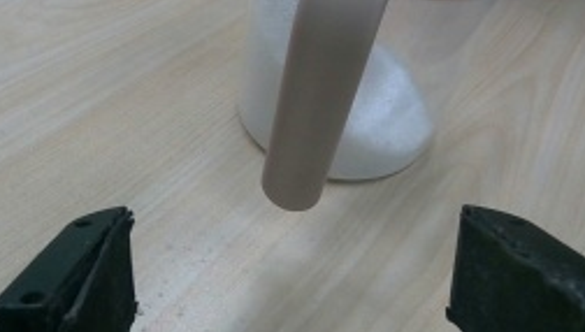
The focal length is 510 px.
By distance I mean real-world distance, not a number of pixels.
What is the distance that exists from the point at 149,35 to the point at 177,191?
0.090 m

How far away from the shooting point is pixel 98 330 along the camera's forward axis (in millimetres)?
74

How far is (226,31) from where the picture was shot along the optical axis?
237mm

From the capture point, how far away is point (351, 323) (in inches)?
5.84

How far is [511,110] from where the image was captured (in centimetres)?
23.2

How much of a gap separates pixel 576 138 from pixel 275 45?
0.481 feet

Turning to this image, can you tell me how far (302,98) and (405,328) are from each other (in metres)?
0.077

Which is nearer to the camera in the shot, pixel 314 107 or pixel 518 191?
pixel 314 107

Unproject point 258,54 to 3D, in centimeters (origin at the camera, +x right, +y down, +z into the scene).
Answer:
(-1.1, -3.6, 16.7)

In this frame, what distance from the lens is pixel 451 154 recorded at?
206 millimetres

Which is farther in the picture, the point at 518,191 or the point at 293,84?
the point at 518,191

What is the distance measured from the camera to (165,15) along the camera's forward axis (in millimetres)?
238

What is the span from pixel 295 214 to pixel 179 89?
7.4 centimetres

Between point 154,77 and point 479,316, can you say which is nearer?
point 479,316

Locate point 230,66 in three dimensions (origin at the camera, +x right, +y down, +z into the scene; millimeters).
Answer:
(-27, -43, 220)

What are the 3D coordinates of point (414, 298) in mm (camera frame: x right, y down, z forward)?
(38, 42, 158)

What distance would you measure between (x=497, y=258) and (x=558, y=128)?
167mm

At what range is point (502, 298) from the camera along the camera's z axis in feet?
0.274

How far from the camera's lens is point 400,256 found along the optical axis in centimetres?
16.8

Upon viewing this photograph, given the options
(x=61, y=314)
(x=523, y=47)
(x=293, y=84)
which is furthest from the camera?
(x=523, y=47)

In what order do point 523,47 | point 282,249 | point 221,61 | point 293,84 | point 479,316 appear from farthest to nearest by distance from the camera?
point 523,47 → point 221,61 → point 282,249 → point 293,84 → point 479,316

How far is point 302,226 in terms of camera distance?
16.9cm

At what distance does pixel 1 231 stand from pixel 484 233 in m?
0.136
